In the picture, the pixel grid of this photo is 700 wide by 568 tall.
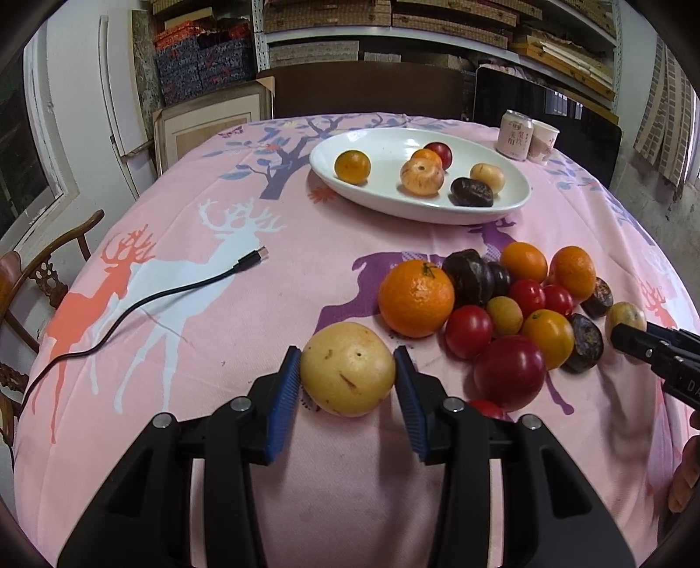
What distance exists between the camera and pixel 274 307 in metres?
0.174

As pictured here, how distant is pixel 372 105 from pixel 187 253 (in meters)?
1.081

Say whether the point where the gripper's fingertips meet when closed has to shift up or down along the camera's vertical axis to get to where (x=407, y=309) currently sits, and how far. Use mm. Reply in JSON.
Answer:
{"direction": "up", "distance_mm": 24}

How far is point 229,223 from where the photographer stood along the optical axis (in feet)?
0.784

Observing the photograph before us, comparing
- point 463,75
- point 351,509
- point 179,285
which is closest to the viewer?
point 351,509

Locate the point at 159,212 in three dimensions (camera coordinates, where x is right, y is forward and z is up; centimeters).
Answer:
(-22.3, 25.5, 9.1)

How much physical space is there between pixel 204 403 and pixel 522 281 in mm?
212

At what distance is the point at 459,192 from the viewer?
0.764 ft

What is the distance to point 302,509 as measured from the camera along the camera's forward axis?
9.3cm

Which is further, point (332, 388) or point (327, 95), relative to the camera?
point (327, 95)

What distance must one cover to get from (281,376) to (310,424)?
47 millimetres

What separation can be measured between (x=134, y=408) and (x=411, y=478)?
0.541 feet

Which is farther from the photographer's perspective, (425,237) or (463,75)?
(463,75)

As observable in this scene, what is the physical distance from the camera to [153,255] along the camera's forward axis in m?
0.204

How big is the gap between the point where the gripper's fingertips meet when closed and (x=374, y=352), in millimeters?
28

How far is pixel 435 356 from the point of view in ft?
0.488

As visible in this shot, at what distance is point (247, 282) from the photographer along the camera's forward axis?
18.9 centimetres

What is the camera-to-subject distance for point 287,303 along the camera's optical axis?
17.7 centimetres

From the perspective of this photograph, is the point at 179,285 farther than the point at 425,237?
No

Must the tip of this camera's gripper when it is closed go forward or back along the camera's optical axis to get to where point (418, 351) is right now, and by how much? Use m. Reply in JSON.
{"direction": "forward", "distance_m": 0.020}

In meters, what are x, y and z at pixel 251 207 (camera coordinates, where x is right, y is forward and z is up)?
(-0.099, 0.259, 0.085)

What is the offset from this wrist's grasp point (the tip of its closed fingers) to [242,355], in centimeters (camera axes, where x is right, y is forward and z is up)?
(-6.2, 1.9, -0.5)

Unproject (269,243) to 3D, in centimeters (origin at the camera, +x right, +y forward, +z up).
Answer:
(-6.5, 21.9, 3.8)

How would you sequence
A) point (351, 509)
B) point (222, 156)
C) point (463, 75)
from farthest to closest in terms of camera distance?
1. point (463, 75)
2. point (222, 156)
3. point (351, 509)

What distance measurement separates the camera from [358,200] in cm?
22.2

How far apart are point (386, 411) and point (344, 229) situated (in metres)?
0.155

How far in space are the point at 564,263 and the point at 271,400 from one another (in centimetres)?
21.0
